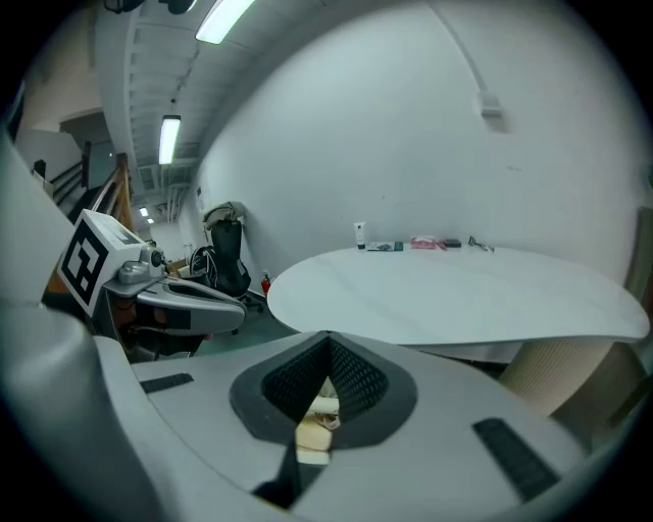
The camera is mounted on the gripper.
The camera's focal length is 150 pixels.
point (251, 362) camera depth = 6.2 centimeters
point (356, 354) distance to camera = 7.4 centimeters
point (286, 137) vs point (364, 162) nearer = point (364, 162)
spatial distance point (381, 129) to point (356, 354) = 81.8 centimeters
